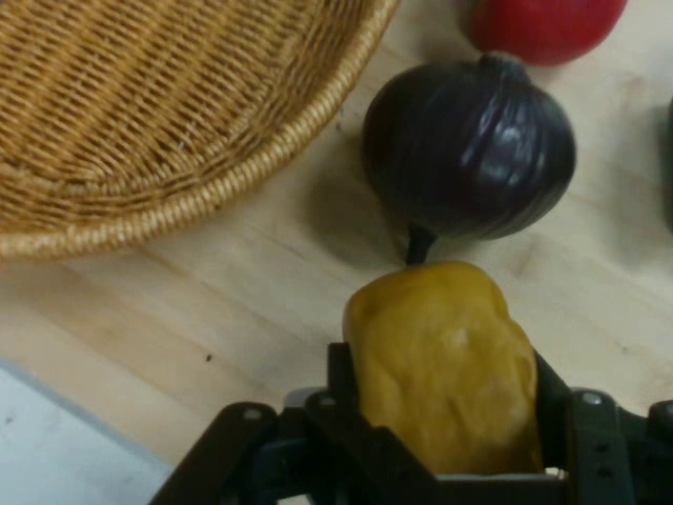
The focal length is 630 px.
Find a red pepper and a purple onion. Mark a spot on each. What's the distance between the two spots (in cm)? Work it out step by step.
Red pepper: pixel (542, 27), depth ~ 27.1 cm
Purple onion: pixel (470, 148), depth ~ 22.1 cm
Gap in the image plane ~ 7.1 cm
Depth gap = 27.1 - 22.1 = 5.0 cm
Total distance = sqrt(gap in the image plane**2 + depth gap**2) = sqrt(7.1**2 + 5.0**2) = 8.7 cm
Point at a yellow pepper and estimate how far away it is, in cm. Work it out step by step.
Location: (448, 363)
Edges: (355, 375), (536, 363)
Size in pixels = sqrt((536 - 355)**2 + (375 - 363)**2) = 181 px
Actual size ~ 4.4 cm
Depth = focal length * actual size / size in pixels = 630 * 4.4 / 181 = 15.3 cm
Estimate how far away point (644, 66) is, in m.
0.309
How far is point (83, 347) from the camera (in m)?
0.277
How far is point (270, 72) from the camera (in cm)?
30.3
